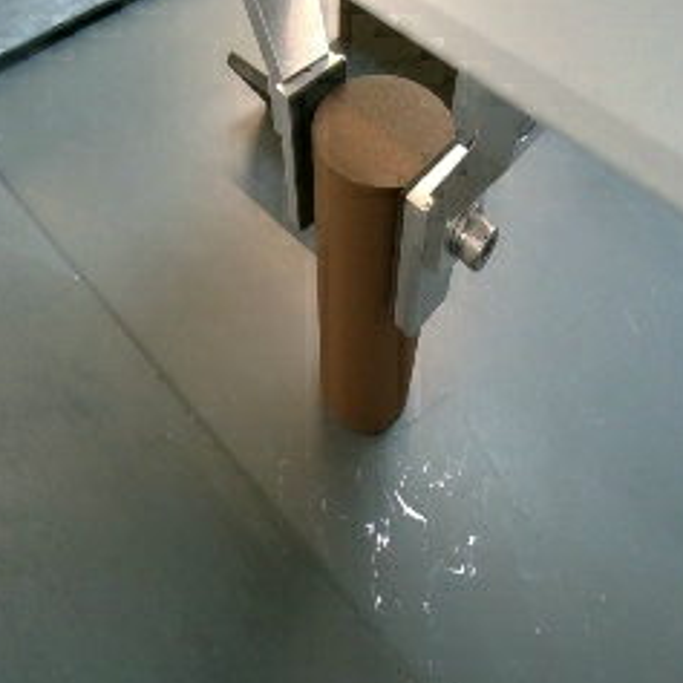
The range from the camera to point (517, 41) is 7.0 cm.
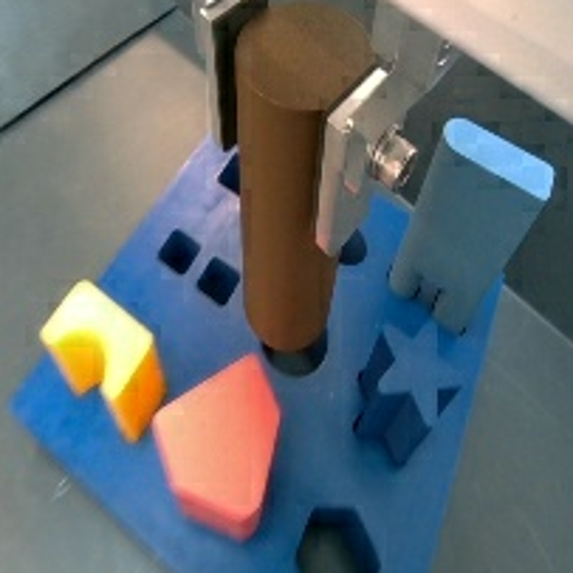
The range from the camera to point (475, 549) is 28.5 cm.
